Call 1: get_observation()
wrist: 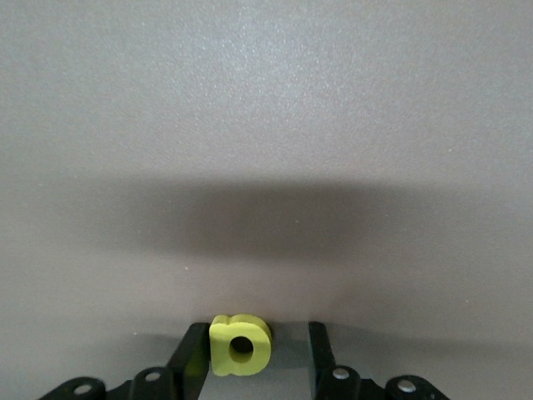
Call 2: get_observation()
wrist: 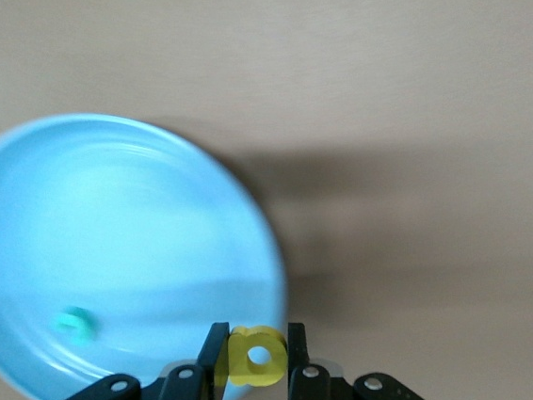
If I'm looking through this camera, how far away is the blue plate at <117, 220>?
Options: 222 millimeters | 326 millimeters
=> 222 millimeters
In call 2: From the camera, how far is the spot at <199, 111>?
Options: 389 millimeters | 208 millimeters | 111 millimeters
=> 208 millimeters
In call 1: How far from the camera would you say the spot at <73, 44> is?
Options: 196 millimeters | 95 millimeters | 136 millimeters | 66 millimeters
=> 136 millimeters
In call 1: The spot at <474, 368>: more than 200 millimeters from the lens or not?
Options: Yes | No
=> No
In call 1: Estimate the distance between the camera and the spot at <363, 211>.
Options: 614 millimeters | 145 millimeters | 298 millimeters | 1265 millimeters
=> 145 millimeters
